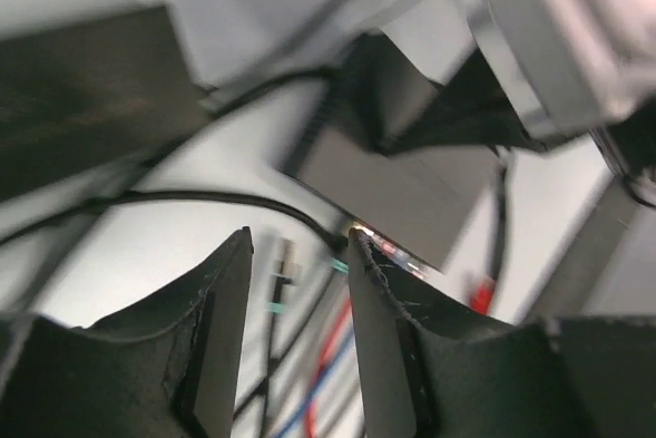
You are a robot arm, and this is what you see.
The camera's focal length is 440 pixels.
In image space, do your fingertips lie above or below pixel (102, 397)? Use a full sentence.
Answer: The fingertips appear above pixel (102, 397) in the photo.
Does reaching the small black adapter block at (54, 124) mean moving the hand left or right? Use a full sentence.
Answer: The side of the gripper that the small black adapter block at (54, 124) is on is the left.
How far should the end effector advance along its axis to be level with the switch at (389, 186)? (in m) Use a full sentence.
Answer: Along the gripper's pointing direction, the switch at (389, 186) lies ahead of the fingertips by 0.101 meters.
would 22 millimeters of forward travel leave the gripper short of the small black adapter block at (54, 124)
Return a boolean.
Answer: True
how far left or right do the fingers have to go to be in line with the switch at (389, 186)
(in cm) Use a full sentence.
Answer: The left/right displacement of the switch at (389, 186) relative to the tool tip is 5.8 centimeters right.
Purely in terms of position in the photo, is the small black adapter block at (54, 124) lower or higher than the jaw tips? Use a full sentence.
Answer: The small black adapter block at (54, 124) is higher in the photo.
